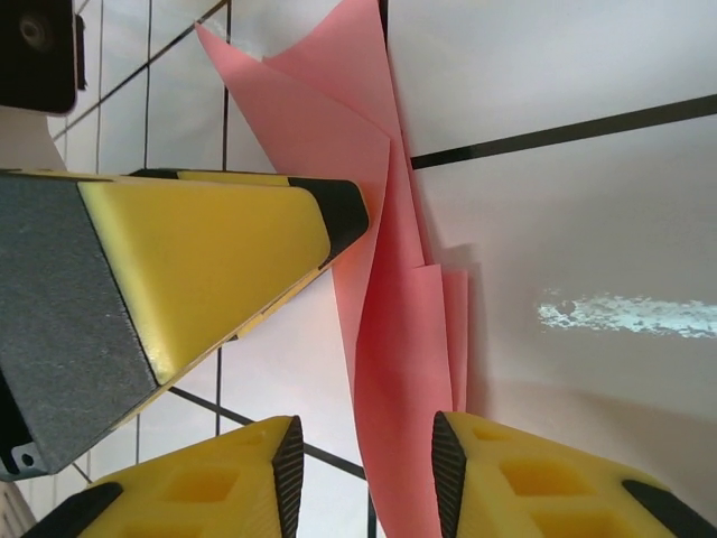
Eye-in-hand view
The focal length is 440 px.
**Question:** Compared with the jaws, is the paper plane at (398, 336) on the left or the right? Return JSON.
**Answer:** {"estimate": "right"}

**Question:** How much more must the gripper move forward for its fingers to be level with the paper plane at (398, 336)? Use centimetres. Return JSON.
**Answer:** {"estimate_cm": 4.6}

